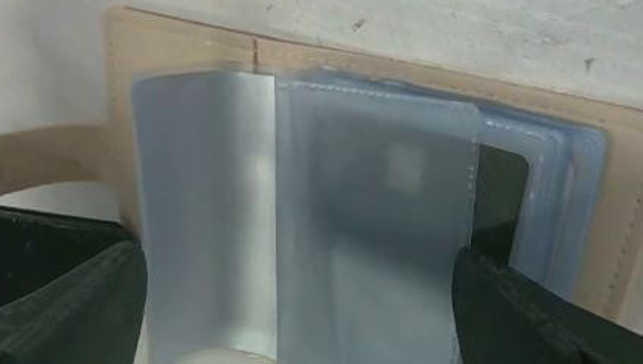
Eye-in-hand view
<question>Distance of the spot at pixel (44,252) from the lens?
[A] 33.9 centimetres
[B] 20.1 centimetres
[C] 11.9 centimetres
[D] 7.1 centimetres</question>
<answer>[B]</answer>
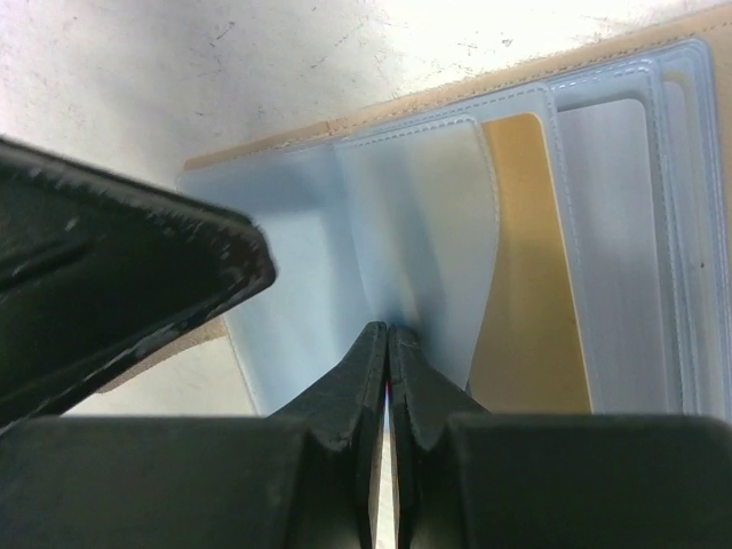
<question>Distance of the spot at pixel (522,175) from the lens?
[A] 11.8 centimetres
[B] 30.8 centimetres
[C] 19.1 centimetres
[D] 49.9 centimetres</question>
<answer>[A]</answer>
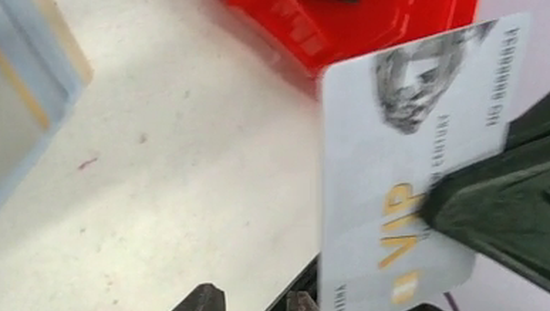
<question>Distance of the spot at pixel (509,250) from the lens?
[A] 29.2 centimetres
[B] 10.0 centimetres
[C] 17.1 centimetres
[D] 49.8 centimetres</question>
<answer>[C]</answer>
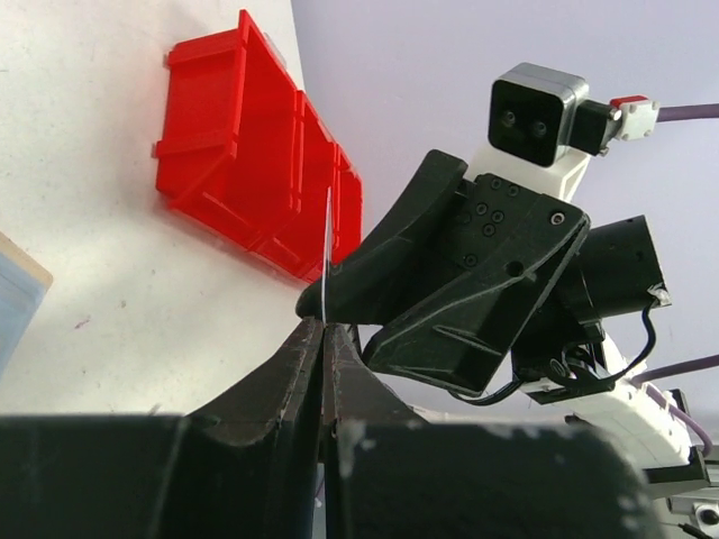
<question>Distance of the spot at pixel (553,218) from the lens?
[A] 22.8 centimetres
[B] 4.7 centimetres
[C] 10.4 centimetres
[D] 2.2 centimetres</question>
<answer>[A]</answer>
